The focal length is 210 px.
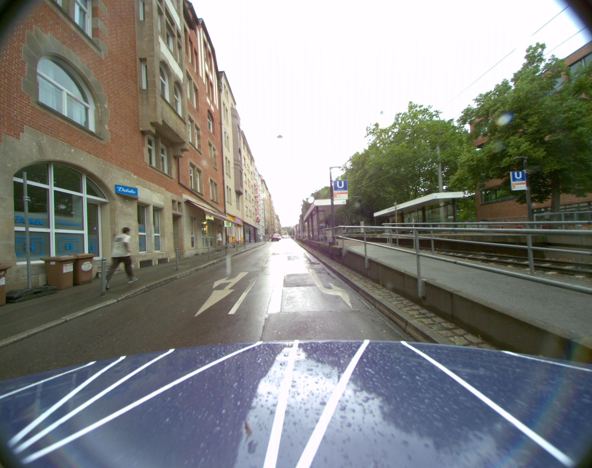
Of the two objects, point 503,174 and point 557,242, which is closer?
point 557,242

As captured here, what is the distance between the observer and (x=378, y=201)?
1632 inches

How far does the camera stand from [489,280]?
13.1ft

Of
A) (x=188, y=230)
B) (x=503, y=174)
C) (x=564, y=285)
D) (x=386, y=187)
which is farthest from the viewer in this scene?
(x=386, y=187)

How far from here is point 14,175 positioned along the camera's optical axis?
518 centimetres

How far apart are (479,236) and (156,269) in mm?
17316

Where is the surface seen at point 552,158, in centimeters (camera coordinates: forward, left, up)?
(1361, -1670, 508)

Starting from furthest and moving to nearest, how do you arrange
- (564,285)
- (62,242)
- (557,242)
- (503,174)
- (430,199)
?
(503,174), (430,199), (557,242), (62,242), (564,285)

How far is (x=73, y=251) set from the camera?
6820 mm

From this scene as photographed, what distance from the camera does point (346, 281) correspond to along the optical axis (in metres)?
6.51

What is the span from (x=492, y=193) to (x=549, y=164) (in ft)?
79.0

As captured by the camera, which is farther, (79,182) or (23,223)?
(79,182)

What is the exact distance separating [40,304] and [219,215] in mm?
14024

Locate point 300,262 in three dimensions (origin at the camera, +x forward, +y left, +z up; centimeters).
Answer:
(1206, -21, -153)

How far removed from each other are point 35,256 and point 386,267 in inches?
378

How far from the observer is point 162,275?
8.32 m

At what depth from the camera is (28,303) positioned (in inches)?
191

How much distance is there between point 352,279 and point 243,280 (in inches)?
156

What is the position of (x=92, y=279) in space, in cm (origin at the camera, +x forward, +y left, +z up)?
(682, 673, -143)

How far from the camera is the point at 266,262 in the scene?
12779 mm

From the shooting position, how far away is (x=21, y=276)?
5.15 metres

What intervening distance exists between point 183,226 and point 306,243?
14.6m
